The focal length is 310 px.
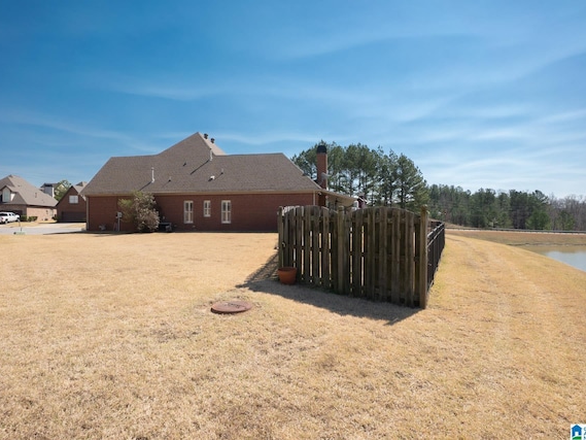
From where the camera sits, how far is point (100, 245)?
46.6 ft

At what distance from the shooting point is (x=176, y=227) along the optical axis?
24.4 m

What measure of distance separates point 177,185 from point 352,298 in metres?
21.5

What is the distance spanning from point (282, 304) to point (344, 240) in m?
1.85

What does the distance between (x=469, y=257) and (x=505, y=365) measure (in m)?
9.40

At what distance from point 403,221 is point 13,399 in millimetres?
5566

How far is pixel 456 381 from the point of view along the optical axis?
3232mm

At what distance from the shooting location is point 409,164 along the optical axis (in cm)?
4837

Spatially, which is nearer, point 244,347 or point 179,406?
point 179,406

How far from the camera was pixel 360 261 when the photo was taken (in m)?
6.29

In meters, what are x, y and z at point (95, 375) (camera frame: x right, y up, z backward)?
(-1.99, -1.56, -3.09)

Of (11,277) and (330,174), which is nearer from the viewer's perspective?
(11,277)

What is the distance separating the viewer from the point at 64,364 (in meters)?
3.28

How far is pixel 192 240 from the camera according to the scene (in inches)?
661

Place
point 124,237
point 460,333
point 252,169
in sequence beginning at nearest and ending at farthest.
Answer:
1. point 460,333
2. point 124,237
3. point 252,169

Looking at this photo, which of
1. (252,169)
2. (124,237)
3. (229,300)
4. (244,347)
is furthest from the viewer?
(252,169)

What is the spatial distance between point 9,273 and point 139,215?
50.5 ft

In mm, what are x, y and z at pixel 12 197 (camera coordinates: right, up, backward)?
(-43549, 3518, -47328)

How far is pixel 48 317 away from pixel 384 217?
570cm

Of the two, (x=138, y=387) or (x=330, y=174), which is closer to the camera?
(x=138, y=387)

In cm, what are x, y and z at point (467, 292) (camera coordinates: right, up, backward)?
(375, -156, -692)

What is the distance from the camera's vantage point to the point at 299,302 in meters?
5.77

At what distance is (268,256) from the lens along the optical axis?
439 inches
